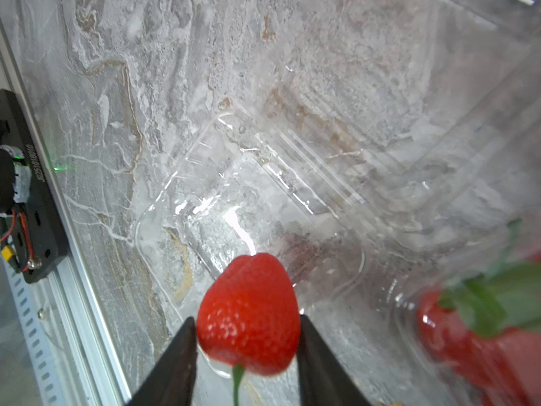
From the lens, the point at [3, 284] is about 23.4 cm away.
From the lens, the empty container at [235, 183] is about 14.4 cm away.
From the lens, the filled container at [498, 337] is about 7.8 cm away.
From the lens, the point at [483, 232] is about 10.8 cm away.
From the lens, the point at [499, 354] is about 7.8 cm away.
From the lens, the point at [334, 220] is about 12.6 cm away.
